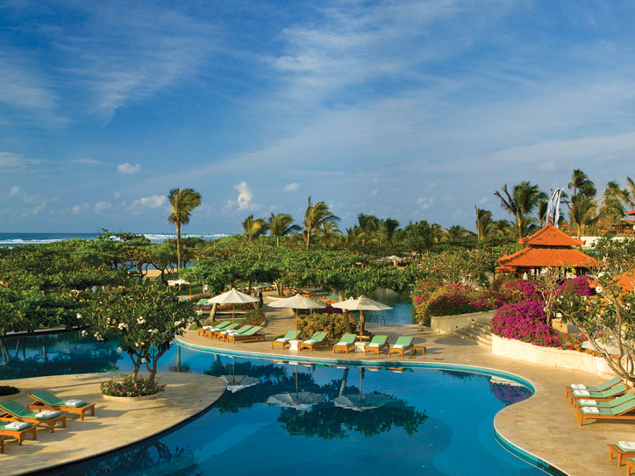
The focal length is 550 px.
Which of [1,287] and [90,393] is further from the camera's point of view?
[1,287]

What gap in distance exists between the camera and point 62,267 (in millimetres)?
32976

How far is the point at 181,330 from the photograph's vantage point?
15613 mm

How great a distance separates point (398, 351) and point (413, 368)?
1127 mm

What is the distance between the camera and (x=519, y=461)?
11.1m

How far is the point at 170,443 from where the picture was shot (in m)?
12.6

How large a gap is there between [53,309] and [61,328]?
8106 mm

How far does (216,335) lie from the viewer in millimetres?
23915

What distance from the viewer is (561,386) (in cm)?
1583

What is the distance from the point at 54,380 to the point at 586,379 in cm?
1642

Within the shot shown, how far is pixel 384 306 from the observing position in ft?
73.1

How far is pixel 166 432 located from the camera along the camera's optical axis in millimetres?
12857

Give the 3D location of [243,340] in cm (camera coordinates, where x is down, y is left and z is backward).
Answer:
(437, 313, -2352)

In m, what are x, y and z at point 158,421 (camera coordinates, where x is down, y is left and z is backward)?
(4.39, 3.79, -13.26)

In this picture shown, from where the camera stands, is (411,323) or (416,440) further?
(411,323)

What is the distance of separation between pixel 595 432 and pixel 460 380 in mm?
6085

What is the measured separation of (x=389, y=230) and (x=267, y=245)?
2334cm

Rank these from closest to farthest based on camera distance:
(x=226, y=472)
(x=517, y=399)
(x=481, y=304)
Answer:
(x=226, y=472) → (x=517, y=399) → (x=481, y=304)

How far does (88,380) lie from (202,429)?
5662 mm

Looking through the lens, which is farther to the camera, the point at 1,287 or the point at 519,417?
the point at 1,287

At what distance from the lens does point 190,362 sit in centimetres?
2091

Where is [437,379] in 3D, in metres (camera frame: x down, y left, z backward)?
(4.69, -3.97, -18.13)

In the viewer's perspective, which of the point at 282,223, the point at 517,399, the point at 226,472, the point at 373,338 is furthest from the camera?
the point at 282,223
